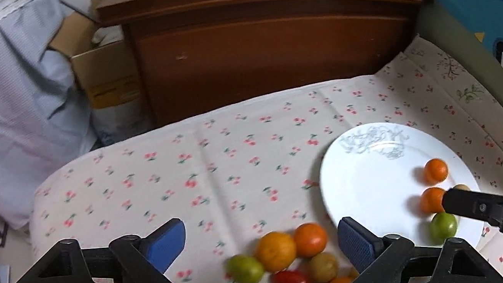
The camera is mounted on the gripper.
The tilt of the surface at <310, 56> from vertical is 1 degree.
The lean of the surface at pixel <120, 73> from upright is 8 degrees.
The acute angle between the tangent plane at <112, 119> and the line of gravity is 12 degrees.
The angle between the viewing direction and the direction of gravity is 43 degrees.
